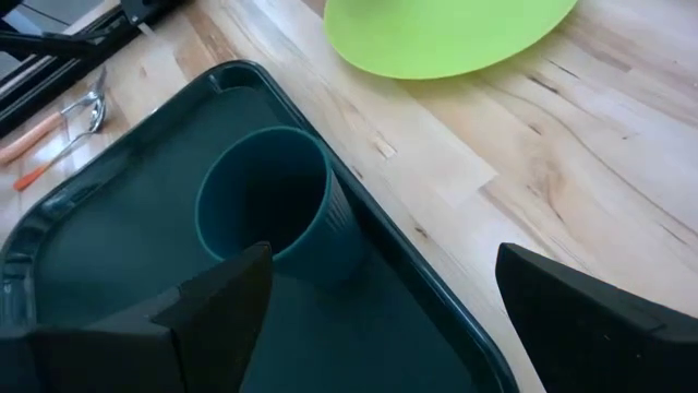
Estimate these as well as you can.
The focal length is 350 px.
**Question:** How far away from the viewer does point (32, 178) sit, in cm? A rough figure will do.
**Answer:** Point (32, 178) sits about 46 cm away.

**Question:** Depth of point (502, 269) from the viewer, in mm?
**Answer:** Depth: 103 mm.

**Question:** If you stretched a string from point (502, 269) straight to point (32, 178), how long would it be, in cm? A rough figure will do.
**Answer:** ~59 cm

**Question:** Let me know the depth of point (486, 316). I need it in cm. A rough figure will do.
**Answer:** Around 23 cm.

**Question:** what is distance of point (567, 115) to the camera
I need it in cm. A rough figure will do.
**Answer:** Maybe 27 cm.

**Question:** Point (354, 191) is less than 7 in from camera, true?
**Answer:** no

